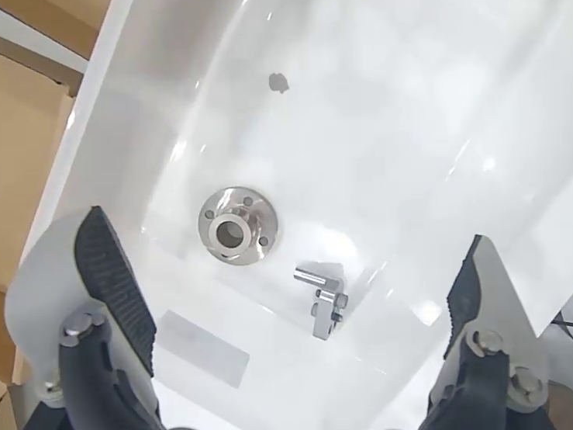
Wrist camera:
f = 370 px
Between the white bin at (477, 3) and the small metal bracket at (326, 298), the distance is 0.199 metres.
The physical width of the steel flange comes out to 0.058 metres.
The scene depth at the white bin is 0.205 metres.
